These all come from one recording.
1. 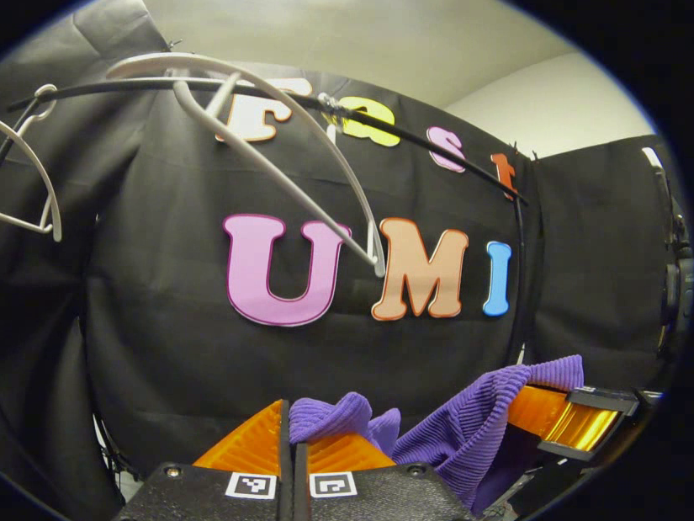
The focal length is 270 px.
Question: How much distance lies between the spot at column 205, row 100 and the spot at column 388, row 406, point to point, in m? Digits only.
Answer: 1.129

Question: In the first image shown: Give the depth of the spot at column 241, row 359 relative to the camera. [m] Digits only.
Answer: 0.528

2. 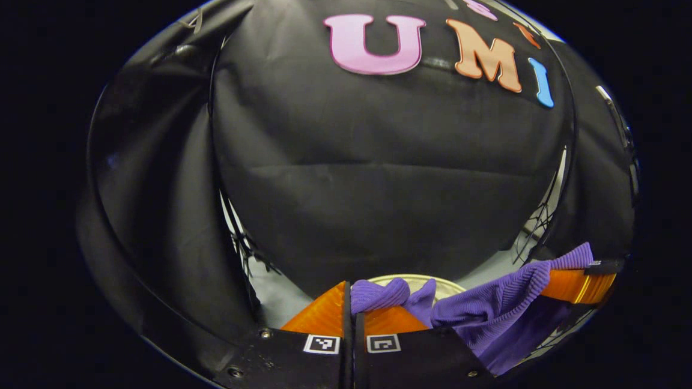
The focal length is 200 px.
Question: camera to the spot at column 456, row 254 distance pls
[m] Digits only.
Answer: 0.575

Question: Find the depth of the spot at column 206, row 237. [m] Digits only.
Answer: 0.376

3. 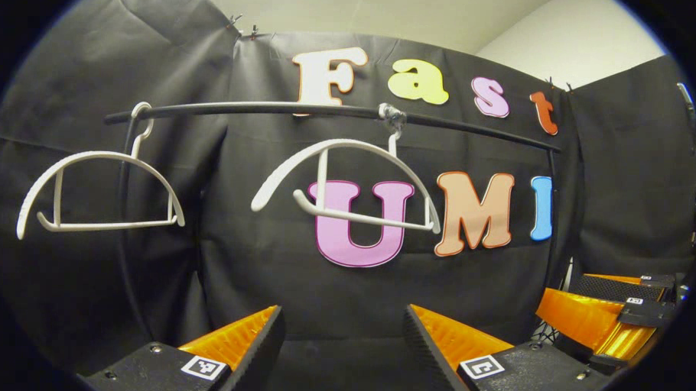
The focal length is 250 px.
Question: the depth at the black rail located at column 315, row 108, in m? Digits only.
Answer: 0.297

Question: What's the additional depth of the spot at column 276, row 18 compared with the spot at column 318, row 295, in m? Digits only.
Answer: 0.720

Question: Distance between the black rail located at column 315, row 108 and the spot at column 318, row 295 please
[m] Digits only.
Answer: 0.569

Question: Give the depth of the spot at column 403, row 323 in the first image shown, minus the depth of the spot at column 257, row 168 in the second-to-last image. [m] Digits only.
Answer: 0.236

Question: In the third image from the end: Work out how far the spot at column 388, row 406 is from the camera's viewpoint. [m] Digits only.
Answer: 0.615

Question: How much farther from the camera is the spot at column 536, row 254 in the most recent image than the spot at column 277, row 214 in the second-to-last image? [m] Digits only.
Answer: 0.163

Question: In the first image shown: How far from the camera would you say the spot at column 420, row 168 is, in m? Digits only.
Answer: 0.784

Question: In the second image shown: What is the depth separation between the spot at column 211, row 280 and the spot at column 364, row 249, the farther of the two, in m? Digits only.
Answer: 0.224

